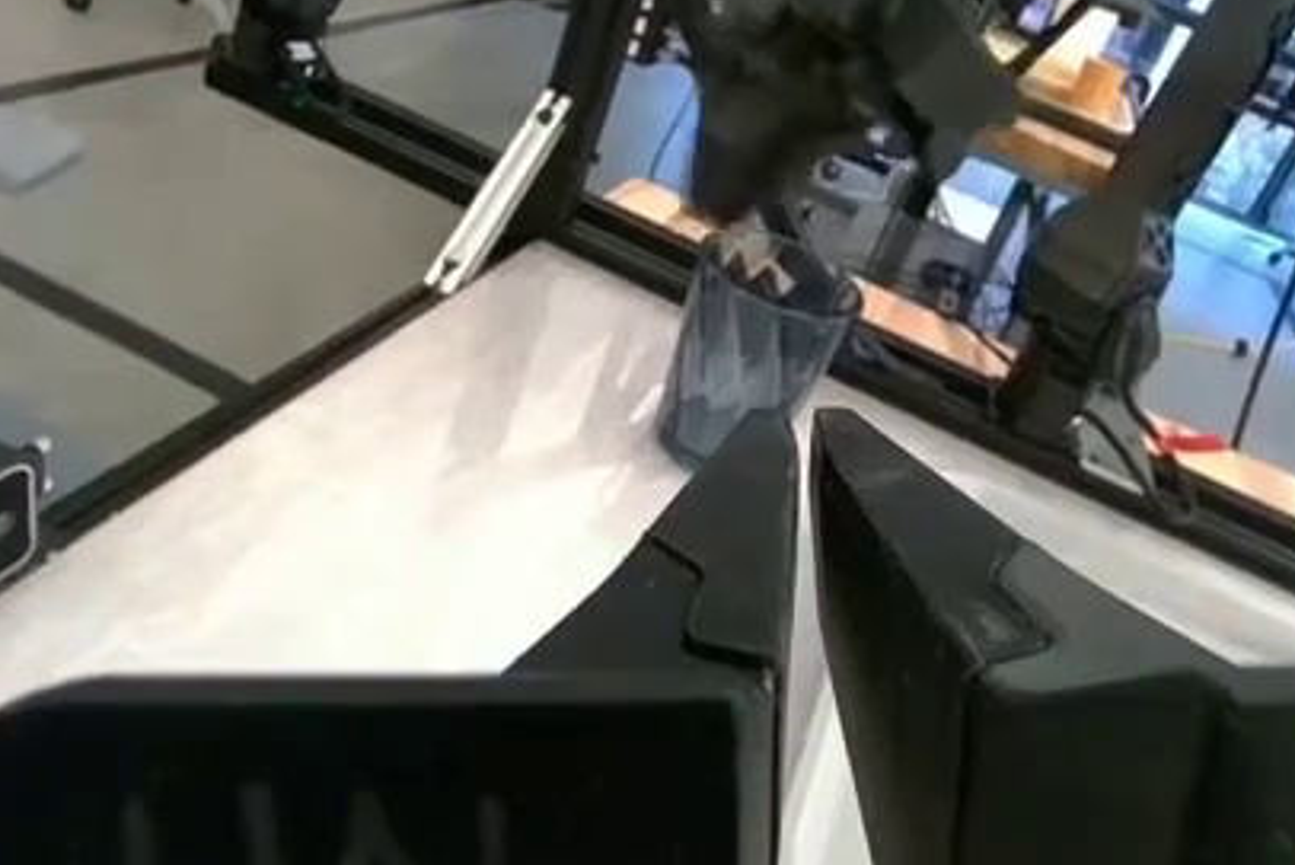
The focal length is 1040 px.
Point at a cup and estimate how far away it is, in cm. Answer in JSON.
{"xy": [770, 343], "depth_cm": 51.9}
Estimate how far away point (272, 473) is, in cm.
44.8
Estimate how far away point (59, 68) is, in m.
2.660
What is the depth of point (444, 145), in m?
0.774
